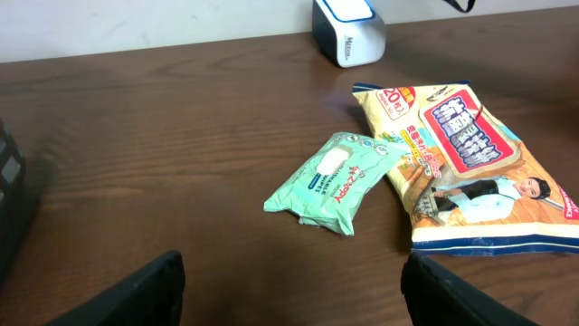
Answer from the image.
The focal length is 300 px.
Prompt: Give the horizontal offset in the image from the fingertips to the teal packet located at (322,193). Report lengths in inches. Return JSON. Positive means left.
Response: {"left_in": -1.0}

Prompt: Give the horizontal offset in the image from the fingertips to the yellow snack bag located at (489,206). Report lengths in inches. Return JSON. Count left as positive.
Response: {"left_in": -5.6}

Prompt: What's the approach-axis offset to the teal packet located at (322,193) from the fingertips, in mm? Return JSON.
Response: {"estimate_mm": 140}

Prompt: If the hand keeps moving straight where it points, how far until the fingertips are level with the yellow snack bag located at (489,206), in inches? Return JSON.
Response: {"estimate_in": 4.0}

